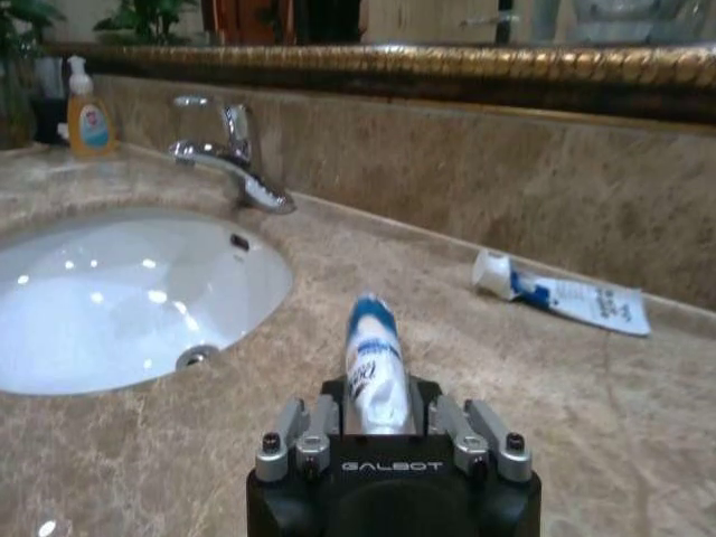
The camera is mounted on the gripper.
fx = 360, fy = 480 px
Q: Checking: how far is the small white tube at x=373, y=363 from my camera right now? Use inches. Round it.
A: Close to 8 inches.
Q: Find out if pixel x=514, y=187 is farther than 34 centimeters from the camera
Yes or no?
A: Yes
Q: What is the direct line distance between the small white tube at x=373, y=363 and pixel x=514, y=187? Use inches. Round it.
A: roughly 12 inches
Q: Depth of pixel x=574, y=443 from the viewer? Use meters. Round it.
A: Around 0.23 meters.
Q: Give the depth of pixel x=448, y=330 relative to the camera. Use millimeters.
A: Looks like 326 millimeters.
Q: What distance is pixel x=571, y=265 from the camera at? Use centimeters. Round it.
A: The depth is 40 centimeters.
